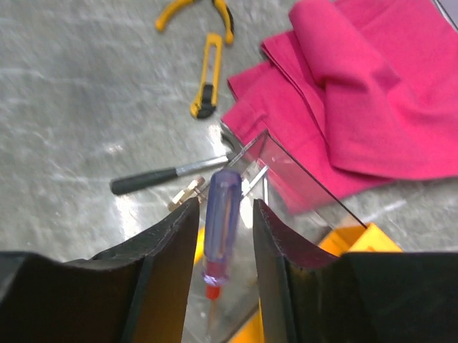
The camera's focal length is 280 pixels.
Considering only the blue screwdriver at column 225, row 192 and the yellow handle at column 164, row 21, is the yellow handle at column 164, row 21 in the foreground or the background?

The background.

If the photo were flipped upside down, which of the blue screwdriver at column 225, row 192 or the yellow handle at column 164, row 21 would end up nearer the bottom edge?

The yellow handle.

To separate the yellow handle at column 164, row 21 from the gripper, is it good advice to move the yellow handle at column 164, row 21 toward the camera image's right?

No.

